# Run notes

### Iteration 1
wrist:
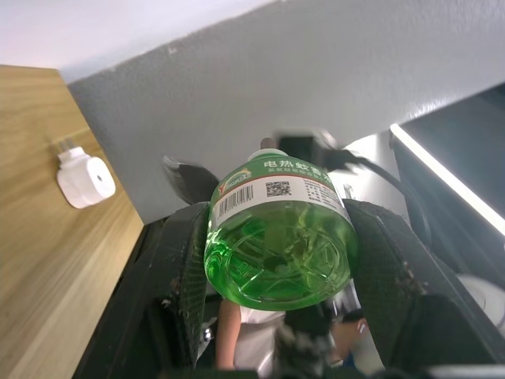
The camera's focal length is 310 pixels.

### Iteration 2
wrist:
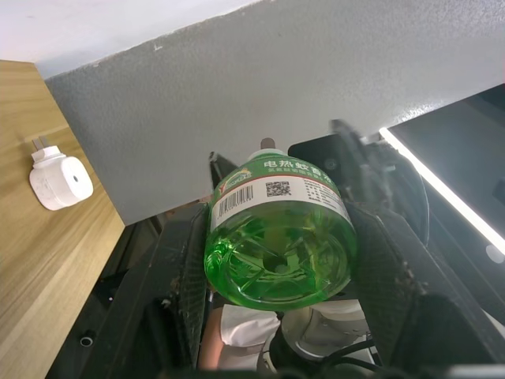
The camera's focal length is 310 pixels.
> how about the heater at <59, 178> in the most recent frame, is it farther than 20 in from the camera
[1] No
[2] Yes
1
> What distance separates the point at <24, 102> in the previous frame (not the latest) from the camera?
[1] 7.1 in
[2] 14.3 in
2
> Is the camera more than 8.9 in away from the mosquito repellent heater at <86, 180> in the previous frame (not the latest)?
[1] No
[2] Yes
2
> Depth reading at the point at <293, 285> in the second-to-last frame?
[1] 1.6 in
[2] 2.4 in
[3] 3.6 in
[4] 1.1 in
3
